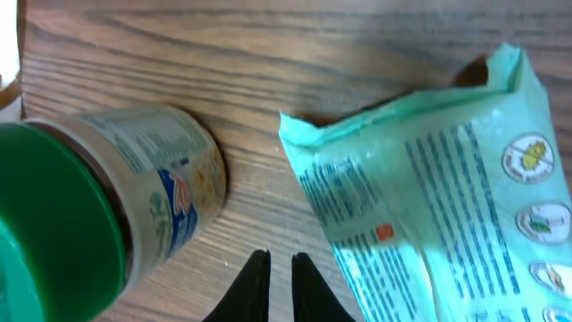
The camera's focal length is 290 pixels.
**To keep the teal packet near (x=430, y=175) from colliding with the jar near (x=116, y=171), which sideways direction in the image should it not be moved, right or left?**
left

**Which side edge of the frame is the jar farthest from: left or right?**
right

